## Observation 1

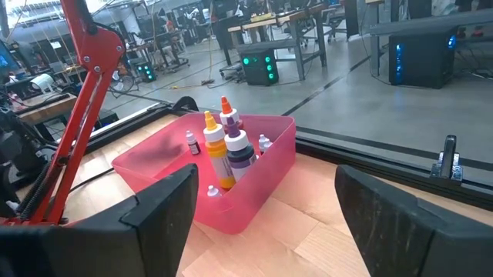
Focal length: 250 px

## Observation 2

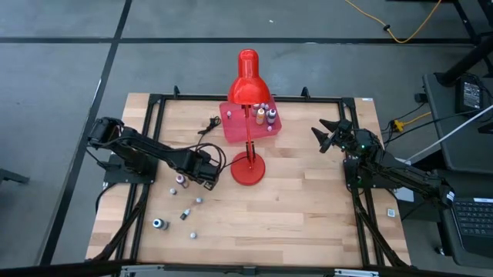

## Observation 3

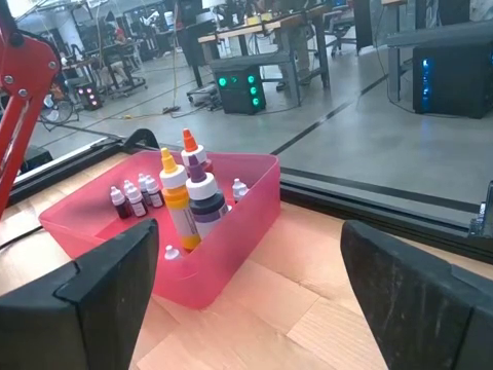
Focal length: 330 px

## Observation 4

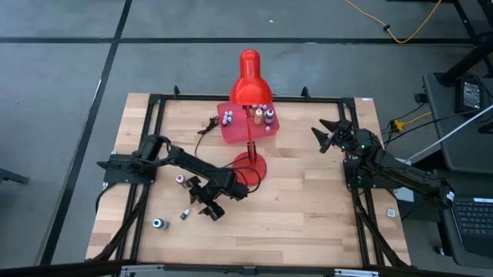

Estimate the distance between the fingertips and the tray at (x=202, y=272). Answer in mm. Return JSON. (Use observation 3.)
{"estimate_mm": 183}
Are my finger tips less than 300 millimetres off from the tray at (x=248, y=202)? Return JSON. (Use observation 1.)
{"estimate": true}
